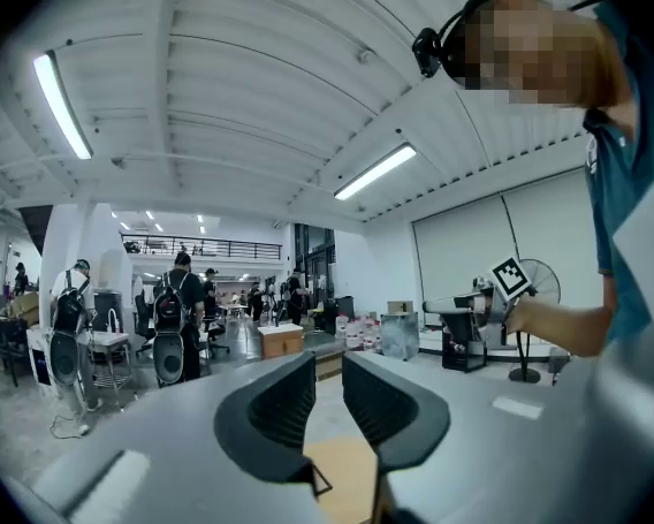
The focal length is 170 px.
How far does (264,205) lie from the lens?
289.6 centimetres

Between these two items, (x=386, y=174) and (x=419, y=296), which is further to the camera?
(x=419, y=296)

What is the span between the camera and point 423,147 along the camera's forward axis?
1835 millimetres

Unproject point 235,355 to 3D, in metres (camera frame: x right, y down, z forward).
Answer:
(-1.604, 1.602, 2.585)

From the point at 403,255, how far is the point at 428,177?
161.6 cm

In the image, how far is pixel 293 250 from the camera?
5.720m

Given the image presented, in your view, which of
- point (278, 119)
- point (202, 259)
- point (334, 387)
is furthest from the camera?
point (202, 259)

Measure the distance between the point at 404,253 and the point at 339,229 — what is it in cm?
152.4

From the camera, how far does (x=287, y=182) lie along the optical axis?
2.517 metres

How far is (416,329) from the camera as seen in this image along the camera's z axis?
287.8 cm

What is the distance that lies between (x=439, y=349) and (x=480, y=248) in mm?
1920

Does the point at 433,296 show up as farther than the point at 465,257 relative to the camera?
Yes

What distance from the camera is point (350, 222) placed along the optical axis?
4037 mm

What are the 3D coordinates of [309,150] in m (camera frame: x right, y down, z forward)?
(-0.222, -1.355, 1.907)

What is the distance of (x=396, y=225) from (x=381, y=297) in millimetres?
1693

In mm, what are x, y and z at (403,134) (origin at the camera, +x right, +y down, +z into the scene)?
(861, -1484, 1646)

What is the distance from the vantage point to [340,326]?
3.567 m

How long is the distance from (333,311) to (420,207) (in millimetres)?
3007

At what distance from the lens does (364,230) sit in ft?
14.231

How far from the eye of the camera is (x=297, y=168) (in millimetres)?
2217

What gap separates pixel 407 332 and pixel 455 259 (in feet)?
5.304

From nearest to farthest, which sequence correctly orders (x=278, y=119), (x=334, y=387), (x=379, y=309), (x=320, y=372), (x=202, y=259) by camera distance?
1. (x=278, y=119)
2. (x=334, y=387)
3. (x=320, y=372)
4. (x=379, y=309)
5. (x=202, y=259)
